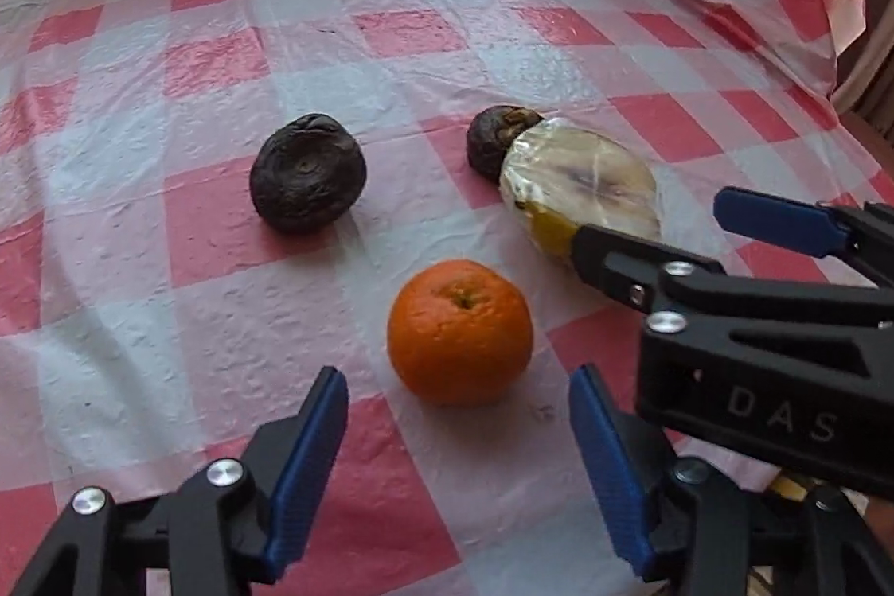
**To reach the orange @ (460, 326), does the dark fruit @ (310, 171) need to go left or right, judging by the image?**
right

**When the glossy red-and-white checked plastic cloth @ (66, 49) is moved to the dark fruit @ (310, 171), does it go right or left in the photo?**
right

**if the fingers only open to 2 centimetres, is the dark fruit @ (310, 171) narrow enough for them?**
no

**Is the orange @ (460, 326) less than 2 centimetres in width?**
no

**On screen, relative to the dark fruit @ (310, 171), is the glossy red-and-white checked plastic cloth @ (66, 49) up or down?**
up

